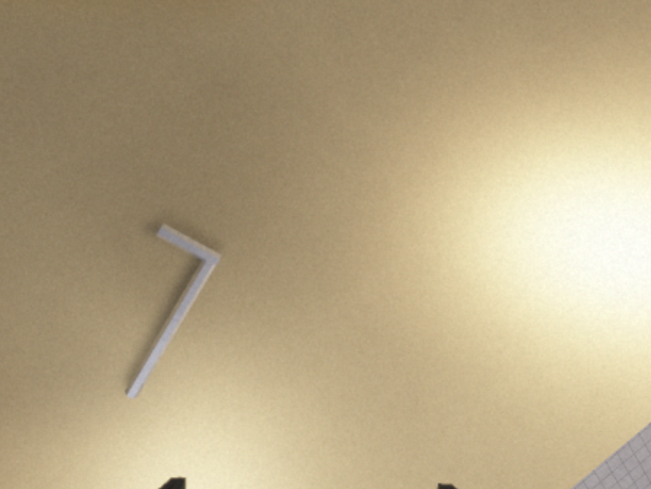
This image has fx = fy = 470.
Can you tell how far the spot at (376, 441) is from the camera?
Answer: 19 centimeters
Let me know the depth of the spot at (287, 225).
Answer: 17 centimeters
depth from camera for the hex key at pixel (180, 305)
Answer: 16 centimeters
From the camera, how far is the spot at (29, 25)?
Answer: 14 centimeters
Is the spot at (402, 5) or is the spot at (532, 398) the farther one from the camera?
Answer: the spot at (532, 398)
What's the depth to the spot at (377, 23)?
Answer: 16 centimeters
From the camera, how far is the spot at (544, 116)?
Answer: 18 centimeters
